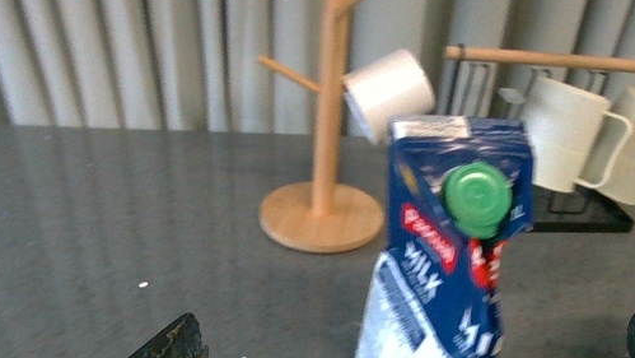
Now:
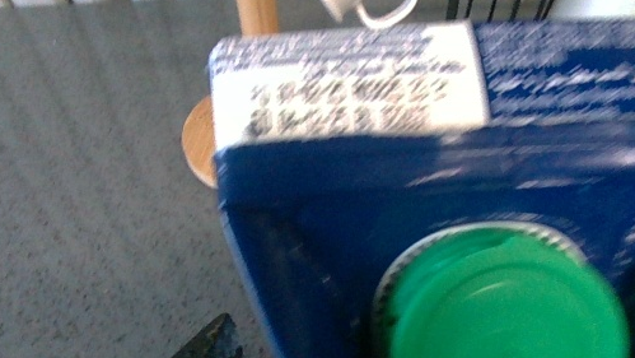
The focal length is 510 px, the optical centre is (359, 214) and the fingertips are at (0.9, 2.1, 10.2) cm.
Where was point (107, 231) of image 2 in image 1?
[211, 264]
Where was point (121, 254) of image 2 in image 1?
[222, 276]
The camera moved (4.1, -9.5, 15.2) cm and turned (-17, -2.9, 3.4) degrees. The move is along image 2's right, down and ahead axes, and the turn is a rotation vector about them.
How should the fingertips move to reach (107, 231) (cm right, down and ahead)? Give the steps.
Same point in image 1: (211, 264)
Lens distortion: small
Without the rotation = (211, 264) rotated by (17, 2.9, -3.4) degrees = (236, 120)
Parallax in x = 236 - 107 = 129 px
Pixels from centre = 236 - 359 = -123 px
Depth = (focal length · move right - pixels from centre · move ahead) / parallax = (510 · 4.1 - (-123) · 15.2) / 129 = (2091 - (-1869.6)) / 129 = 3960.6 / 129 = 30.7 cm
Right of the camera = (x - centre x) · depth / focal length = (107 - 359) · 30.7 / 510 = -15.2 cm
Down from the camera = (y - centre y) · depth / focal length = (231 - 214) · 30.7 / 510 = 1.0 cm
Offset = (right, down, depth) - fingertips = (-15.2, 1.0, 30.7) - (0.9, 2.1, 10.2) = (-16.1, -1.1, 20.5) cm
Between the fingers? no
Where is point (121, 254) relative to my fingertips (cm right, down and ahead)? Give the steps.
Same point in image 1: (222, 276)
Lens distortion: small
Without the rotation = (222, 276) rotated by (17, 2.9, -3.4) degrees = (248, 131)
Parallax in x = 248 - 121 = 127 px
Pixels from centre = 248 - 359 = -111 px
Depth = (focal length · move right - pixels from centre · move ahead) / parallax = (510 · 4.1 - (-111) · 15.2) / 127 = (2091 - (-1687.2)) / 127 = 3778.2 / 127 = 29.7 cm
Right of the camera ≈ -14.1 cm
Down from the camera ≈ 2.3 cm
Offset = (right, down, depth) - fingertips = (-14.1, 2.3, 29.7) - (0.9, 2.1, 10.2) = (-15.0, 0.2, 19.5) cm
Between the fingers? no
